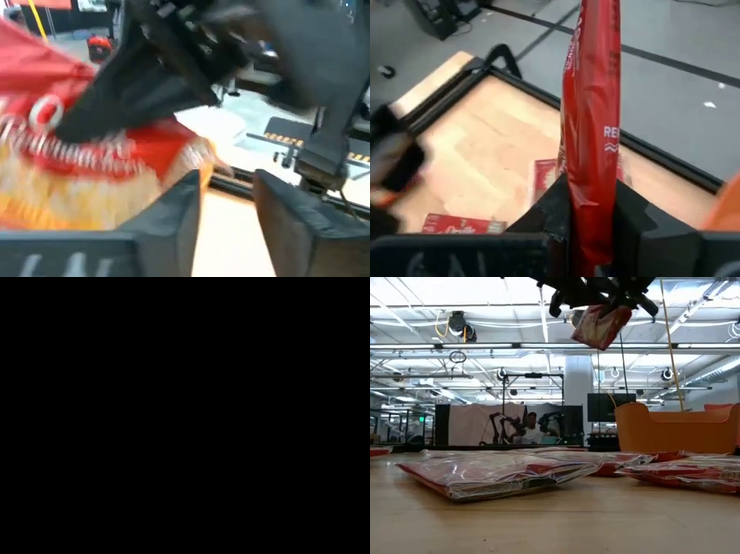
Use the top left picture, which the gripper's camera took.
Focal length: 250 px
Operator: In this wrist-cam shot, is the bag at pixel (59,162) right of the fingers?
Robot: no
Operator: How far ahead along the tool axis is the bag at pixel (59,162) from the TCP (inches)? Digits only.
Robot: 0.8
